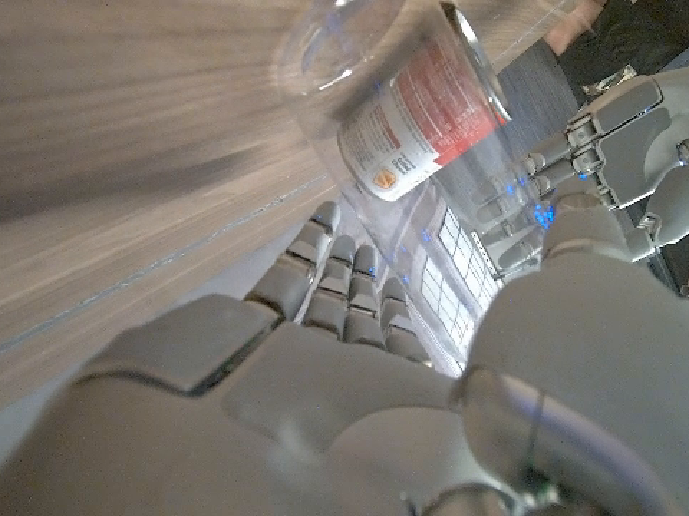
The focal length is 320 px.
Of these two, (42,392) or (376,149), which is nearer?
(376,149)

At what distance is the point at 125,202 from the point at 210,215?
9.3 cm

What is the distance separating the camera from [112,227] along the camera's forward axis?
163 millimetres

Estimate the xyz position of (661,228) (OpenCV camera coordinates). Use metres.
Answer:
(0.255, -0.023, 0.221)

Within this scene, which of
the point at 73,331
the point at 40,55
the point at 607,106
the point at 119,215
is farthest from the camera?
the point at 73,331

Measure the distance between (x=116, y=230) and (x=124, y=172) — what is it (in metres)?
0.05

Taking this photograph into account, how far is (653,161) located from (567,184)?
6.4 cm

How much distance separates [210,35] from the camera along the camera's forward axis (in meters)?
0.09

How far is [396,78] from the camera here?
19.4cm

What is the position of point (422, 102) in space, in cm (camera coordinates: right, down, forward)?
(4.6, -8.3, 18.2)

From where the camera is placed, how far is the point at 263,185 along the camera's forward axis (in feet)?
0.86

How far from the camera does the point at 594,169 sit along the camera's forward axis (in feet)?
0.83

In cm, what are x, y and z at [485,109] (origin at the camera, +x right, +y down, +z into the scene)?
(7.9, -7.6, 16.9)

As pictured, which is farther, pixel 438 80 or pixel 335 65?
pixel 438 80

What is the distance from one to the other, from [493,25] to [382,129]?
0.579 feet

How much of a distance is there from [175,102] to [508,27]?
35.6cm

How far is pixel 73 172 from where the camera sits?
113 mm

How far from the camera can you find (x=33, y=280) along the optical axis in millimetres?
161

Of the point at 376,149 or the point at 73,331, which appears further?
the point at 73,331

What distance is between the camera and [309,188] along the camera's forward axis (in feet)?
1.34

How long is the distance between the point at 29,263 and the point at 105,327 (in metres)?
0.24

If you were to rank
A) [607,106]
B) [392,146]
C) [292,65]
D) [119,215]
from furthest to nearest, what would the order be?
[607,106] > [392,146] > [119,215] > [292,65]

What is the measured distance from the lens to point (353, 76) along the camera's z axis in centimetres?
17.8
